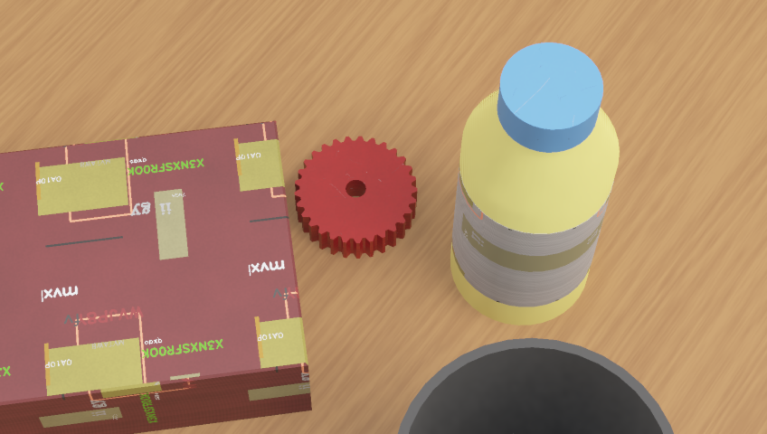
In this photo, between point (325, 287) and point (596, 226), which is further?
point (325, 287)

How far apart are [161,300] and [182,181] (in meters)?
0.044

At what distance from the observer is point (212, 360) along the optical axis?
0.510m

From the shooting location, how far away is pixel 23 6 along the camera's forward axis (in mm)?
622

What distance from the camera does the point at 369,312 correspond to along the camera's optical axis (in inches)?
22.13

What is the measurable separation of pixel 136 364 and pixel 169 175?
6.9 centimetres

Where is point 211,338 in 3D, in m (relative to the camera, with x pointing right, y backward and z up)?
(-0.055, -0.513, -0.038)

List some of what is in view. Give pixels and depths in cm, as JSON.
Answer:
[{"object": "gear", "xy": [351, 214], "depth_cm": 56.7}]

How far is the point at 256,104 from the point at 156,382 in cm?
13.6

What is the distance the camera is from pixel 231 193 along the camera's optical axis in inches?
21.19

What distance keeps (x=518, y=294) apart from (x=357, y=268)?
0.206 ft

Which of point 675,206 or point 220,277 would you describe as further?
point 675,206

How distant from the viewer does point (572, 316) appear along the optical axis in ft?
1.844

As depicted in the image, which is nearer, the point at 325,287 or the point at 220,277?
the point at 220,277

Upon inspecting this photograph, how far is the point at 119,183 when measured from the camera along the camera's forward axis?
0.540m

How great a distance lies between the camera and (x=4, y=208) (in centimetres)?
53.5

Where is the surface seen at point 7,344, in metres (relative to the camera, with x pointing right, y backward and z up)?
(-0.119, -0.512, -0.040)

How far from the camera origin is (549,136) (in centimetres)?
46.7
